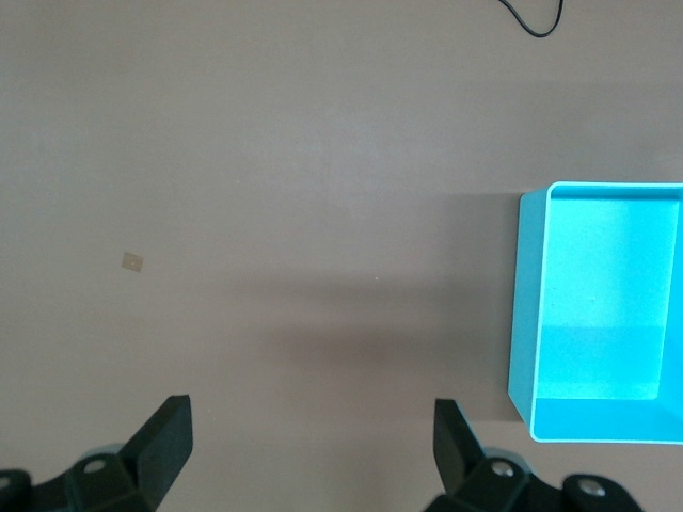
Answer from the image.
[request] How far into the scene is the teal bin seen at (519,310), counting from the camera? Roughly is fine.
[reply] 57 cm
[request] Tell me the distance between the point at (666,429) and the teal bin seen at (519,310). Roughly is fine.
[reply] 23 cm
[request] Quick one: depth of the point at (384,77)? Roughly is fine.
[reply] 56 cm
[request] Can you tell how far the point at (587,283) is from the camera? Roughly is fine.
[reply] 58 cm
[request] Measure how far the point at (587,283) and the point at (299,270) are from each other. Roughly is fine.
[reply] 41 cm
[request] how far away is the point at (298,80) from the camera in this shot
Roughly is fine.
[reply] 56 cm
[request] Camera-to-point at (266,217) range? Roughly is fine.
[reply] 58 cm
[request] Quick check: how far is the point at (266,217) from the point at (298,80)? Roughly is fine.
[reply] 19 cm
